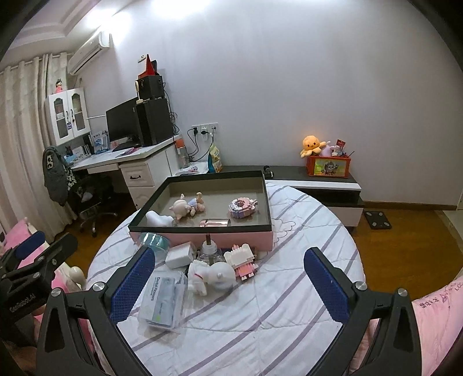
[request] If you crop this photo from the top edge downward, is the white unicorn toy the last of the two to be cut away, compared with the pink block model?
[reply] yes
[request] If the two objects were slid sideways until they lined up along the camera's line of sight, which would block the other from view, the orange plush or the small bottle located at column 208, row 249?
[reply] the small bottle
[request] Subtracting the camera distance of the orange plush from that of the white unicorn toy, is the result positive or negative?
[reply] negative
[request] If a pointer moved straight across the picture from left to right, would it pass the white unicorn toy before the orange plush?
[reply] yes
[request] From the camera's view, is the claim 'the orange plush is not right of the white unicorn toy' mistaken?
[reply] yes
